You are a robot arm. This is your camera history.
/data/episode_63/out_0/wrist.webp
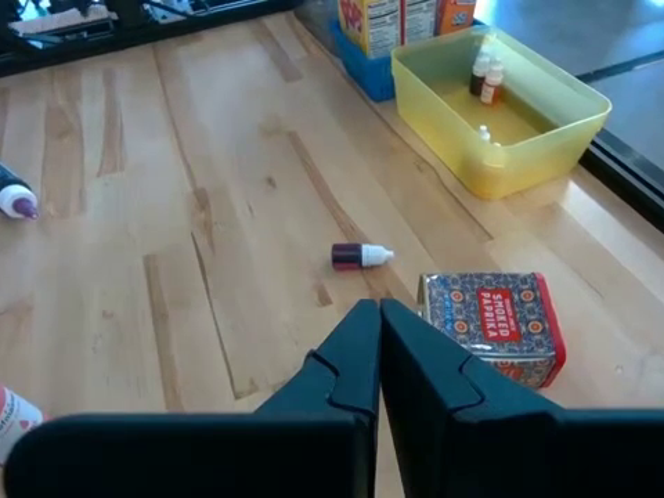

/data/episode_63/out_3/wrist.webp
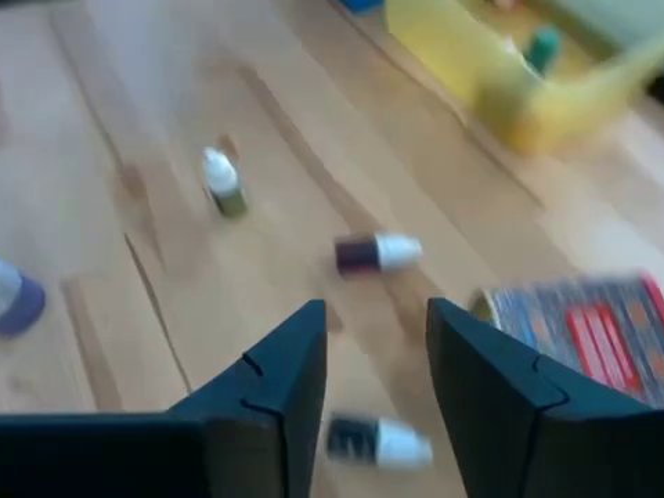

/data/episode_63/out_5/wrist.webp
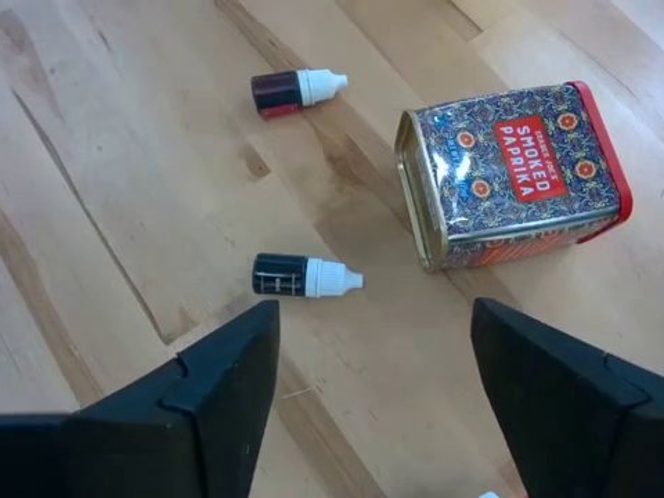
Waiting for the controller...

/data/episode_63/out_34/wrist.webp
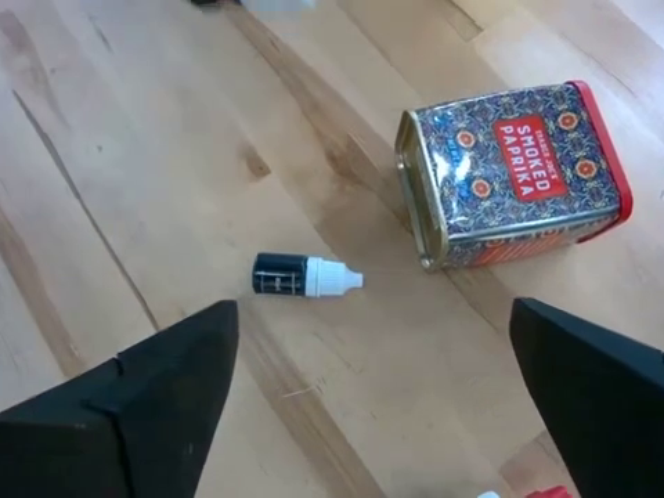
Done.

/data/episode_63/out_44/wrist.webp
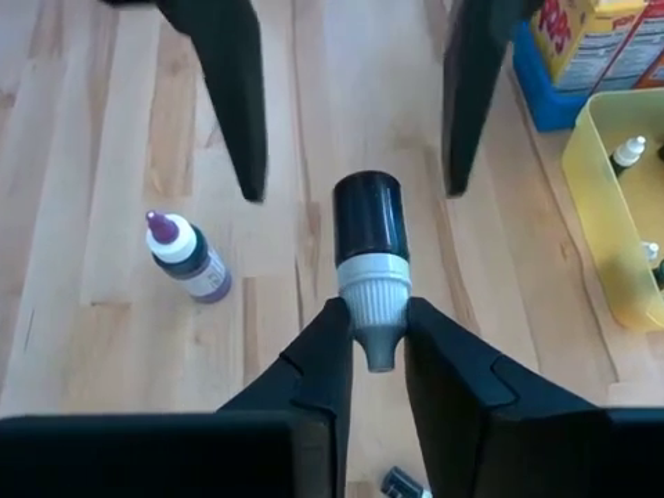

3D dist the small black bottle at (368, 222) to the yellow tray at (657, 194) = 38.8 centimetres.
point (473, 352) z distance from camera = 7.6 centimetres.
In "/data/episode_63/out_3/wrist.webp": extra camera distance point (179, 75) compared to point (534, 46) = 9.3 centimetres.
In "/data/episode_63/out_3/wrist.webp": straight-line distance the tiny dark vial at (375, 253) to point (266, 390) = 18.9 centimetres.
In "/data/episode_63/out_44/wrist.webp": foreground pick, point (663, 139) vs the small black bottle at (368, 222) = The small black bottle at (368, 222).
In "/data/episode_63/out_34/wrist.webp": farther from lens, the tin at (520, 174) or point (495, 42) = Point (495, 42).
